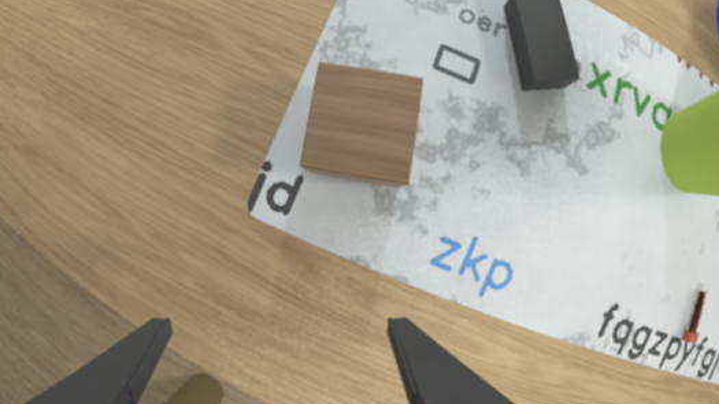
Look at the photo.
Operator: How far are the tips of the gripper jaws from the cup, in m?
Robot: Distance is 0.225 m.
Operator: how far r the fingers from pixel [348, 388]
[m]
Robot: About 0.130 m straight-line.
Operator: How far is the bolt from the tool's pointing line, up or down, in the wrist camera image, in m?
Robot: Moving 0.073 m down aligns it.
